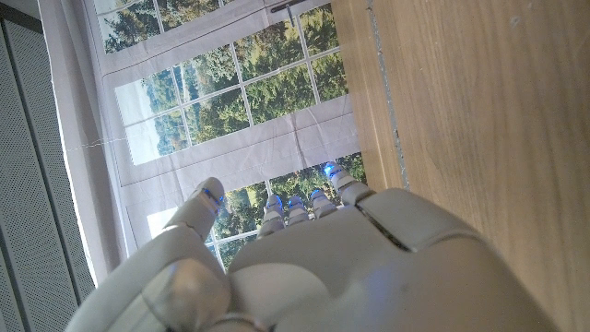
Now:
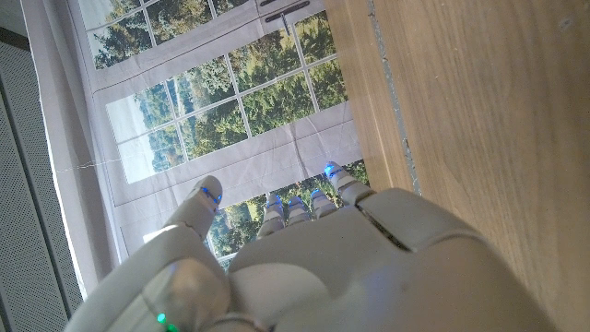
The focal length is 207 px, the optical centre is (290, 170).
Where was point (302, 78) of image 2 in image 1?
[305, 70]
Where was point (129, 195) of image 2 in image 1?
[134, 177]
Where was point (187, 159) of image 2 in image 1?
[191, 144]
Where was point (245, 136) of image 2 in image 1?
[247, 125]
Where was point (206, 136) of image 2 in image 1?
[210, 122]
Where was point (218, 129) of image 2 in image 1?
[221, 116]
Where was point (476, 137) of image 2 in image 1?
[450, 125]
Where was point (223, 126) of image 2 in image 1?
[226, 114]
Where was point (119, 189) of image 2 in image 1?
[125, 170]
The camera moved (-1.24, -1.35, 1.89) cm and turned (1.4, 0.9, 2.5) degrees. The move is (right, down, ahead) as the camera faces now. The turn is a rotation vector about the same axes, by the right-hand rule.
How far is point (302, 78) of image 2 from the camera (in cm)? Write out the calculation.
Match in image 1: (305, 70)
Lens distortion: small, but non-square pixels can throw off triangulation
Depth ≈ 55.5 cm
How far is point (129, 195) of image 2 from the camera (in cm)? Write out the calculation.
Match in image 1: (134, 177)
Lens distortion: small
Corrected for the turn = (134, 177) rotated by (-1.4, -0.9, -2.5) degrees = (129, 189)
Parallax in y = 189 - 195 = -6 px, too small to triangulate
Depth ≈ 60.7 cm
